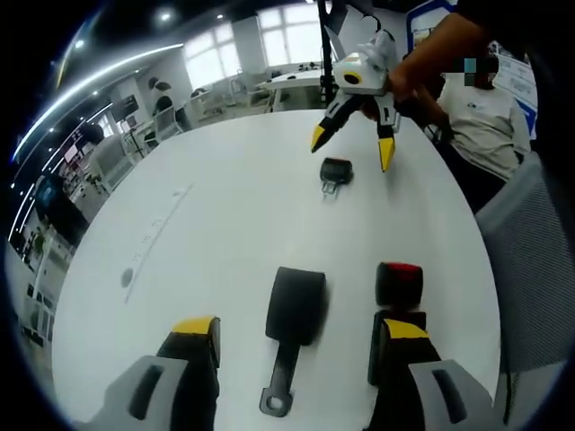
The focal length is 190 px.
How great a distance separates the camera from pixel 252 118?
2.056 ft

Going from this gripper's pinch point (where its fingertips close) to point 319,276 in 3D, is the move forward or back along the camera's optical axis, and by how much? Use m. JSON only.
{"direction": "forward", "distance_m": 0.067}

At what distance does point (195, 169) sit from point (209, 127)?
1.258 feet

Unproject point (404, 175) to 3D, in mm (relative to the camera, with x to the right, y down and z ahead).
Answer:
(205, -103, 305)

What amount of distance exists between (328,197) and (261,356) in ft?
0.785

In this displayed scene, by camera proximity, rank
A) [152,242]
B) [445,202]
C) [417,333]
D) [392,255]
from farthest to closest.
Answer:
[152,242] → [445,202] → [392,255] → [417,333]

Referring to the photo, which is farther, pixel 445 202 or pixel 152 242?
pixel 152 242

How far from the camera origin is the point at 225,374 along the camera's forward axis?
0.498 ft

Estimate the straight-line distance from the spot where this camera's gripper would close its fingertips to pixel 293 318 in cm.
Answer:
5.3

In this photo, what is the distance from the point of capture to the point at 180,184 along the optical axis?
40.3 cm

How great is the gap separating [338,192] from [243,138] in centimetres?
36.7

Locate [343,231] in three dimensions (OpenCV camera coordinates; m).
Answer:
(0.064, 0.001, 0.249)

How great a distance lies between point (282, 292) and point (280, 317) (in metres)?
0.025

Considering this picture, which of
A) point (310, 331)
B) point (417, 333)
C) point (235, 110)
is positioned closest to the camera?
point (417, 333)

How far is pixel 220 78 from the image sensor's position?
2905 millimetres

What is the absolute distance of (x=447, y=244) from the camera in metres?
0.206

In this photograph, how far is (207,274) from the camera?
23.6cm

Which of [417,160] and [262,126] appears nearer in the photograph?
[417,160]

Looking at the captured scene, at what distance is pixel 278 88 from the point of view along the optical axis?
4.857ft

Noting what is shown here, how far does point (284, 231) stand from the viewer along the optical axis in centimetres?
26.3

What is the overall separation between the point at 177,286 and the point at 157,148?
0.891m

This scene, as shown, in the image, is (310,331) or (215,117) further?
(215,117)

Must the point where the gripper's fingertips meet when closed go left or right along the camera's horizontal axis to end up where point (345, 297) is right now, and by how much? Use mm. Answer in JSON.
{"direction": "right", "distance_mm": 51}

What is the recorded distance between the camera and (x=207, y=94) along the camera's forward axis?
9.202ft

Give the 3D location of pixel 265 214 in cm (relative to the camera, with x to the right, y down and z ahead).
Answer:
(-4.7, -2.5, 28.9)

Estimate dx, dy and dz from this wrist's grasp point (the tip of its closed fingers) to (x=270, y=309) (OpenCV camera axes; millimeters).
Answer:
(-28, 17, 55)

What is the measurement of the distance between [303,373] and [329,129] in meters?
0.337
